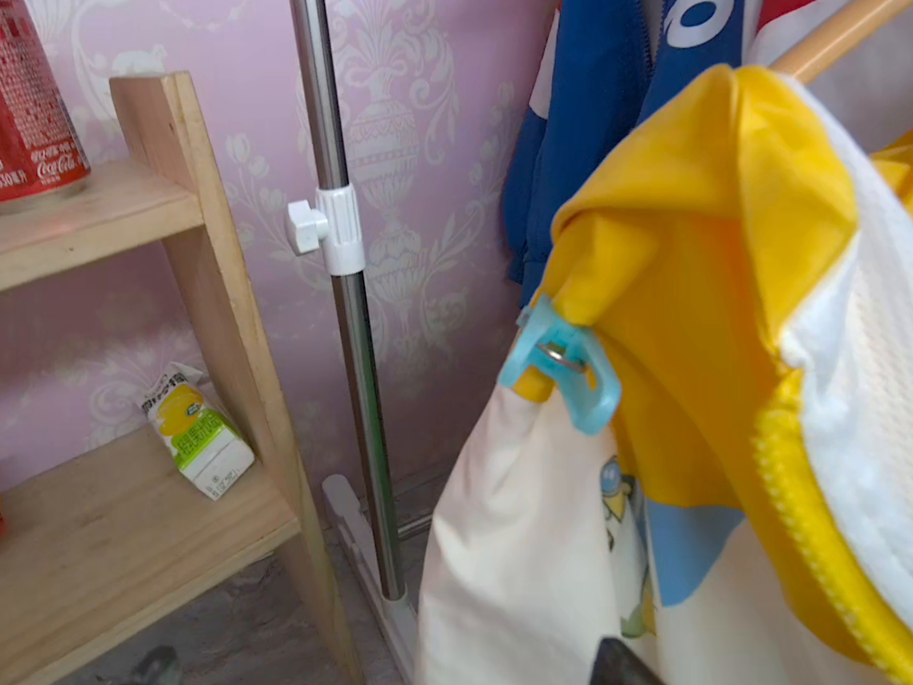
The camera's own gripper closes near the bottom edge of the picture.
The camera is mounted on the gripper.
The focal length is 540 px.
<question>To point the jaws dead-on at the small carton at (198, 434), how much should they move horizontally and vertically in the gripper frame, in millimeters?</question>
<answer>139 mm left and 135 mm down</answer>
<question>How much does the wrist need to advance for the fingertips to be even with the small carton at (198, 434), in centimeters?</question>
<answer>26.8 cm</answer>
